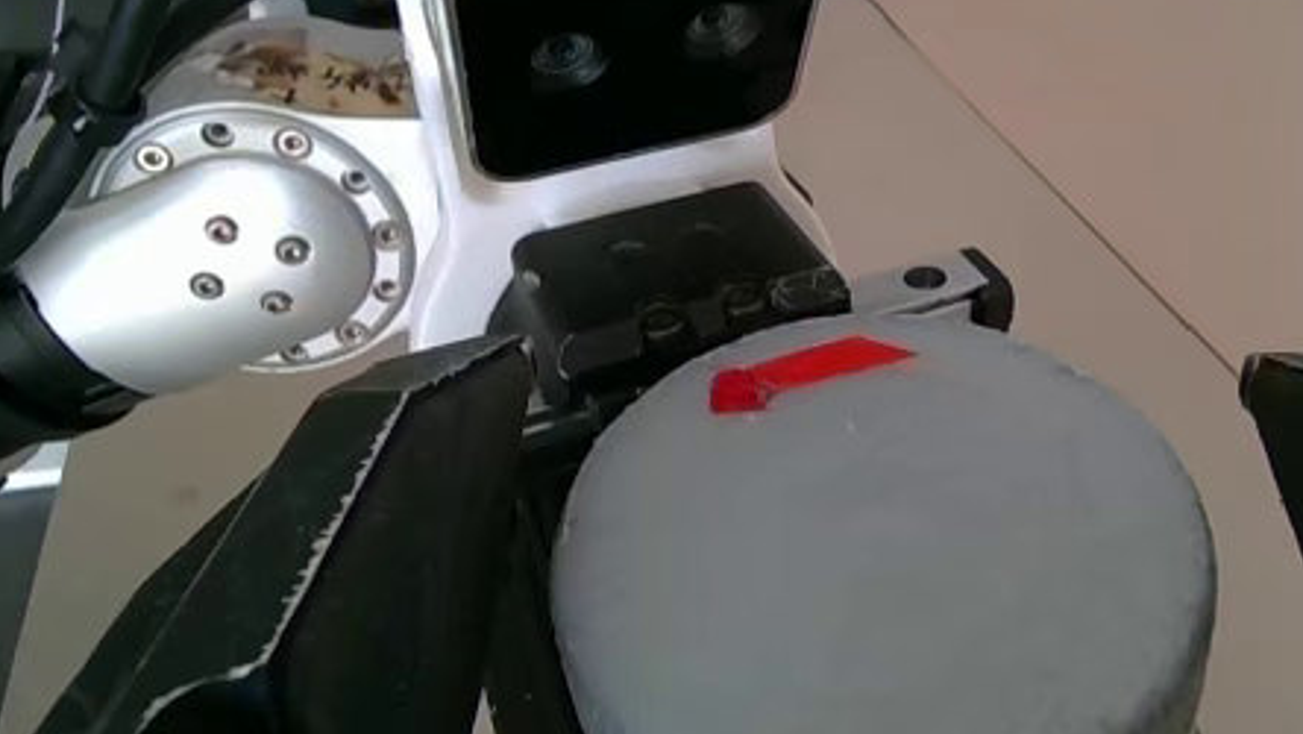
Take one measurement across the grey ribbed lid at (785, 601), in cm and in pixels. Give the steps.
Actual span ≈ 4.5 cm
Endpoints: (553, 578), (1210, 644)
Apparent span = √((1210 - 553)² + (644 - 578)²) = 660 px
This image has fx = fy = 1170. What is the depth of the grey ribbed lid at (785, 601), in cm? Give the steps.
Depth = focal length · actual span / apparent span = 1170 · 4.5 / 660 = 8.0 cm
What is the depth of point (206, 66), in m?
0.204
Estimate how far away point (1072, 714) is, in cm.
7.1
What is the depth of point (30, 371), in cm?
20.6
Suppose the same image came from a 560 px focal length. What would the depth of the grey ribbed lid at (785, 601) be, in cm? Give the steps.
Depth = focal length · actual span / apparent span = 560 · 4.5 / 660 = 3.8 cm
